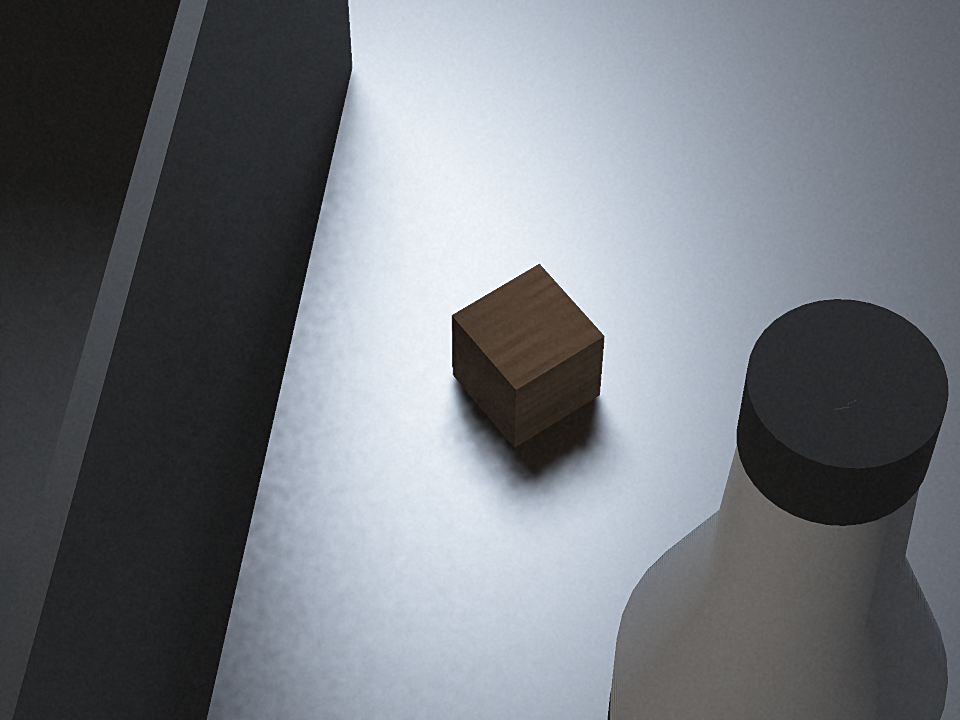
- Find the distance between the block at column 527, row 354 and the camera. No need to be exact. Tell me briefly.
- I'd estimate 61 cm.
- How far from the camera would you say the spot at column 523, row 400 is? No need to be exact. Tell me briefly.
- It's 61 cm away.
- How far away from the viewer does the spot at column 52, row 699 sit? No need to be exact. Tell me briefly.
- 42 cm.
- How far does the spot at column 507, row 314 lie from the point of view of this shot? No need to be exact. Tell me briefly.
- Looks like 61 cm.
- Give the depth of the spot at column 294, row 119 relative to the camera. No need to be exact. Tell me briefly.
- Maybe 60 cm.
- I need the actual distance from the spot at column 154, row 245 to the block at column 527, row 354, not the on-screen one. No need to be exact. Tell me briefly.
- Close to 16 cm.
